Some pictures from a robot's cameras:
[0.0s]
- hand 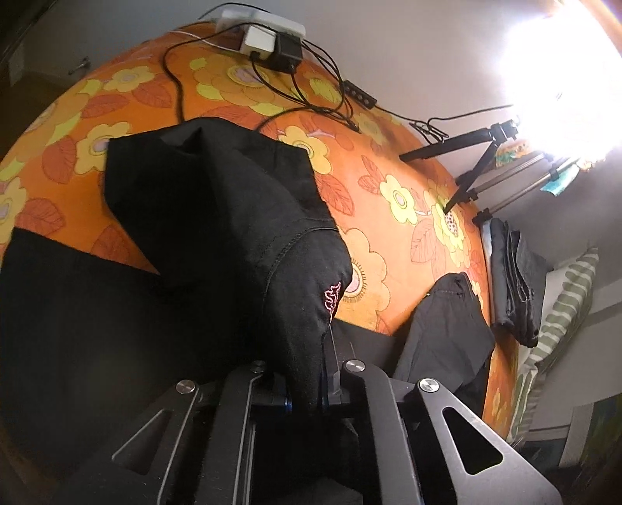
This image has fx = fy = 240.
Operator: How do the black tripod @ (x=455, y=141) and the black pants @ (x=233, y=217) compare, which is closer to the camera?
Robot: the black pants
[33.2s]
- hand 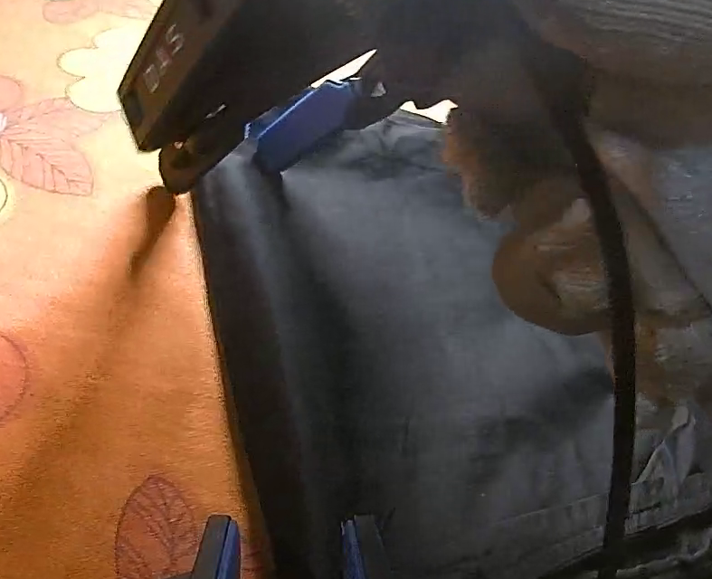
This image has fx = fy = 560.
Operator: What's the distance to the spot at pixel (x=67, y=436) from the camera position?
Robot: about 4.9 inches
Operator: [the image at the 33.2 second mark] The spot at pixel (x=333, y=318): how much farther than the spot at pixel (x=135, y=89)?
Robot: about 2.4 inches
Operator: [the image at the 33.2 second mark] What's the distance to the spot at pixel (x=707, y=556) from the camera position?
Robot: about 7.4 inches
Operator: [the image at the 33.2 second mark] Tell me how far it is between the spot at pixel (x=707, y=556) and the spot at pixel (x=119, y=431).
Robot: about 9.3 inches
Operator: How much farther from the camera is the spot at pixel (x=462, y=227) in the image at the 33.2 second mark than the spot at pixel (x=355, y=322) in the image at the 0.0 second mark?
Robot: 1.2 inches
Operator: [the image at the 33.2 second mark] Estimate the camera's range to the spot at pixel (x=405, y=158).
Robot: about 9.7 inches
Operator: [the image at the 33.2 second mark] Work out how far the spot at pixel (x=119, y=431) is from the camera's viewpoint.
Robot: about 5.3 inches
